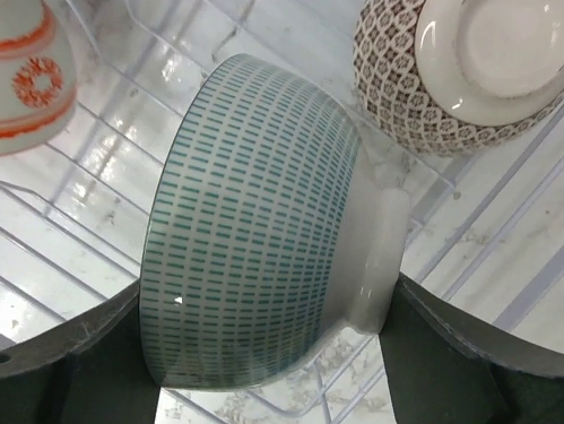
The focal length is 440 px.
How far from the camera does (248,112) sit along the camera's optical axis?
108 mm

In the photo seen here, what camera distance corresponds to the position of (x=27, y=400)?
6.0 centimetres

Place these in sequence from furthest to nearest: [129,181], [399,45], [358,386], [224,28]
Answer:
[358,386] > [129,181] > [224,28] > [399,45]

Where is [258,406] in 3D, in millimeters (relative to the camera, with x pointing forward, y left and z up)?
(322, 17, -142)

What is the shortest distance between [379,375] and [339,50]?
217mm

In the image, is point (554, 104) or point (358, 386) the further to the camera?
point (358, 386)

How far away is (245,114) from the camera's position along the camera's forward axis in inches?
4.24

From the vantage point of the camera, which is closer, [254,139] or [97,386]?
[97,386]

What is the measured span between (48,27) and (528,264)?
0.30 meters

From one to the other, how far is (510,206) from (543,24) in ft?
0.42

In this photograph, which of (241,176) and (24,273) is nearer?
(241,176)

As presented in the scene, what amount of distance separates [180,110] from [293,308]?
200mm

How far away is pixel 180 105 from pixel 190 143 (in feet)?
0.61

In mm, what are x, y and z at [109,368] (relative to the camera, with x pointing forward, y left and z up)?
(88, 35, -31)

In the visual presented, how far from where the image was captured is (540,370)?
0.06 m

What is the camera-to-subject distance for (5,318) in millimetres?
316

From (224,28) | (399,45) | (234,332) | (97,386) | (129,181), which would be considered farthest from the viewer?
(129,181)

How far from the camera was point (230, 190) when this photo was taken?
10.1 centimetres

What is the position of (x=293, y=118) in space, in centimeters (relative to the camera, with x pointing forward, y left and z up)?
(11.2, -0.3, 2.4)

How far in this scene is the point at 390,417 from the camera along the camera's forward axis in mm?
318

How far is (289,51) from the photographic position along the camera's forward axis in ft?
0.87

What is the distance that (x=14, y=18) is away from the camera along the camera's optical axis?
0.585 ft

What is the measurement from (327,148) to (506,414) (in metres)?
0.07
